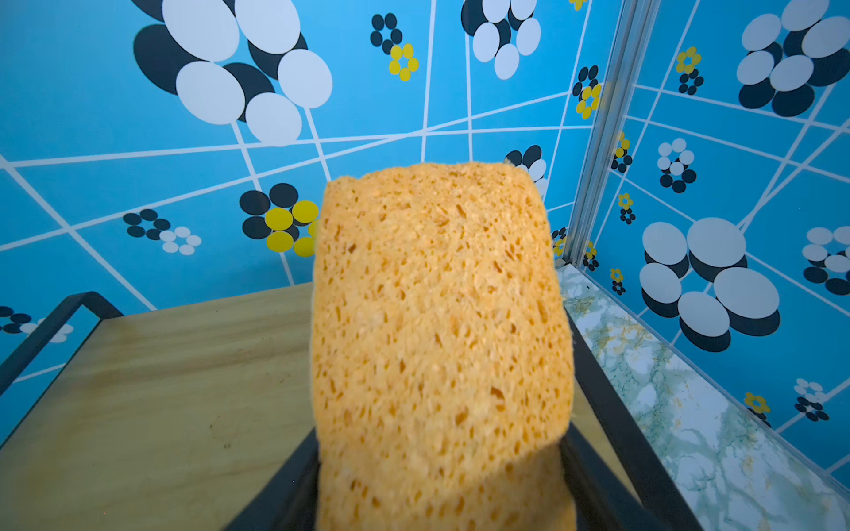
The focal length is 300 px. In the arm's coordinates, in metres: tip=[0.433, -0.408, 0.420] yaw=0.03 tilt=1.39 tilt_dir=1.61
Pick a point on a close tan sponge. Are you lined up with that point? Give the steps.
Close tan sponge: pixel (437, 322)
Spot straight below the gripper: (441, 418)
Error right in the image ~ 0.000 m
Error up in the image ~ 0.002 m
Image right, in the arm's axes = (cos(yaw), sin(yaw)) = (cos(0.03), sin(0.03)) = (1.000, 0.030)
Image up, in the arm's axes = (-sin(yaw), cos(yaw)) = (-0.030, 1.000)
Move = error right * image right + error up * image up = 0.000 * (1.000, 0.030) + 0.002 * (-0.030, 1.000) = (0.000, 0.002) m
New position = tip + move = (0.433, -0.408) + (0.000, 0.002) = (0.433, -0.406) m
Length of the move = sqrt(0.000**2 + 0.002**2) = 0.002 m
Lined up (within 0.02 m)? 0.002 < 0.02, so yes
